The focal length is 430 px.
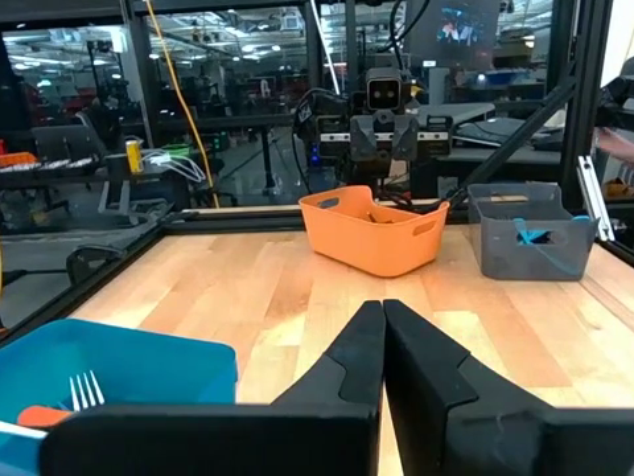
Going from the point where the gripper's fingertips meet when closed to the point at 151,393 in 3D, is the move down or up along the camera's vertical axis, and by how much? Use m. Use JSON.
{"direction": "down", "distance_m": 0.108}

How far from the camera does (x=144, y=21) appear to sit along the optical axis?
325.8 centimetres

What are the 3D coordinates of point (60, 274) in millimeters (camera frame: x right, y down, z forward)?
(-1701, 244, 2911)

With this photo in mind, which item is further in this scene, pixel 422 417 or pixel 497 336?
pixel 497 336

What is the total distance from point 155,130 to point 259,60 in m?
1.002

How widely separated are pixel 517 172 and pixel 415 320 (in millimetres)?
925

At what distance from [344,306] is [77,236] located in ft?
12.010

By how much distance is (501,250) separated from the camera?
0.514m

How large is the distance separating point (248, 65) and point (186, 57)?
1.611 feet

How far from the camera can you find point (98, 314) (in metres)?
0.523

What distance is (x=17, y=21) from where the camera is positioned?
3244 mm

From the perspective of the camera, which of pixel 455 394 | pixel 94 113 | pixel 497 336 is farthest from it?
pixel 94 113

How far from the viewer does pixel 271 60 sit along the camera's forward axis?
11.465ft

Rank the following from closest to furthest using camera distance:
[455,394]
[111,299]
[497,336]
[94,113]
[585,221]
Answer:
[455,394] < [497,336] < [585,221] < [111,299] < [94,113]

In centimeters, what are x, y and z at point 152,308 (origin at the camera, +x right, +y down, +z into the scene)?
(-19.7, 8.6, 52.5)

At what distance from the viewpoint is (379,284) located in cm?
54.2

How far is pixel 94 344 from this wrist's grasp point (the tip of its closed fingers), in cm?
33.6

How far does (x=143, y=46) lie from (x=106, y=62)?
1.213 ft

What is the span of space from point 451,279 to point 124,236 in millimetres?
3214

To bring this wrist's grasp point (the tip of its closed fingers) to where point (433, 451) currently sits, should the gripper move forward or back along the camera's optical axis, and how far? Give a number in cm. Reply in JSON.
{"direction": "back", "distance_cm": 4.5}

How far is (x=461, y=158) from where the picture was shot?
3.363 ft

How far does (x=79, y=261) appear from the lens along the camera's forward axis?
2.096ft

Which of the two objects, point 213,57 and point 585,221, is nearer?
point 585,221

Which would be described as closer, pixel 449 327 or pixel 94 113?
pixel 449 327

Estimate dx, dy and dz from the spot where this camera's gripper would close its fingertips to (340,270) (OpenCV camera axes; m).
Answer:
(0.017, 0.025, 0.484)

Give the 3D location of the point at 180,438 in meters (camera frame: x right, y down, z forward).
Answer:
(-0.011, 0.017, 0.036)

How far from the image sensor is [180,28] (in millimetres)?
3427
